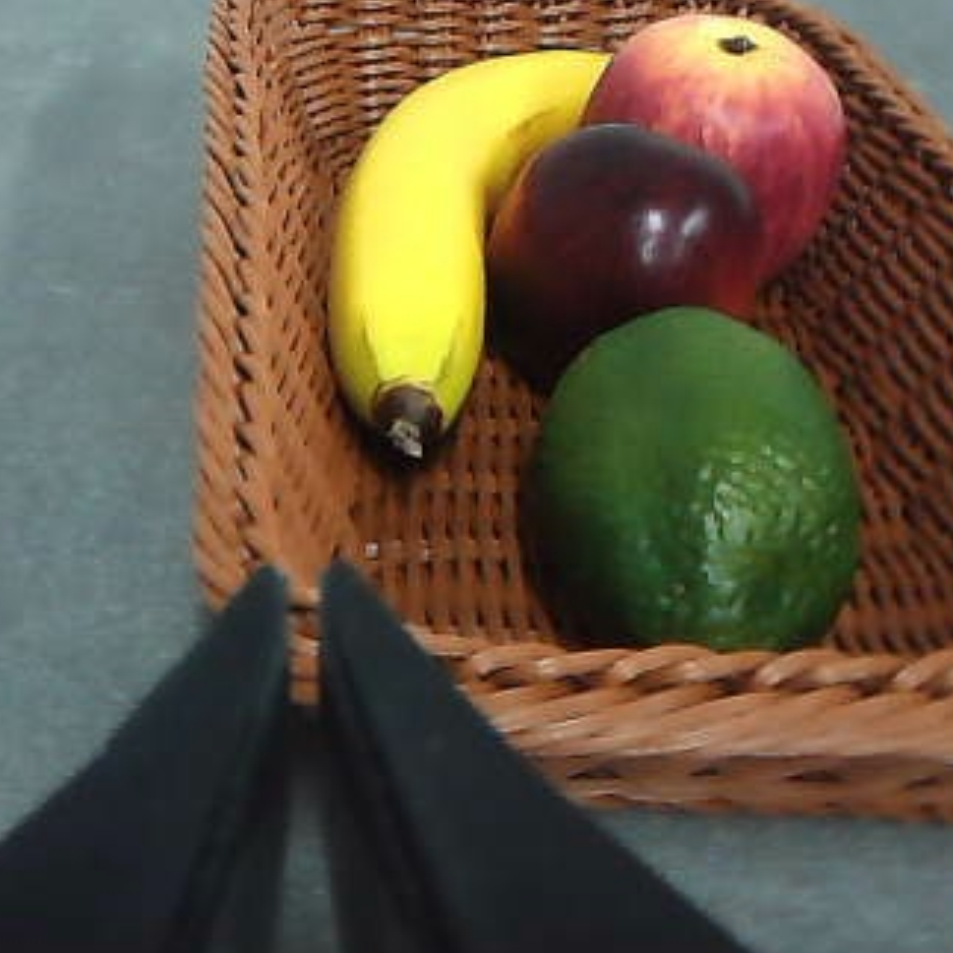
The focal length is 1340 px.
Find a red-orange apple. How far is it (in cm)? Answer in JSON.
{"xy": [721, 101], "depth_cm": 33.7}
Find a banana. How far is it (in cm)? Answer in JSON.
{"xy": [423, 231], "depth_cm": 31.2}
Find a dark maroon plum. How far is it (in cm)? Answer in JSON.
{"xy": [626, 231], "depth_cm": 29.7}
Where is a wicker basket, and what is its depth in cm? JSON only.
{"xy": [278, 458], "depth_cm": 23.4}
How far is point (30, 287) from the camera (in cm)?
37.1
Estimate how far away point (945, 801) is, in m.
0.242
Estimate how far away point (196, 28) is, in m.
0.536
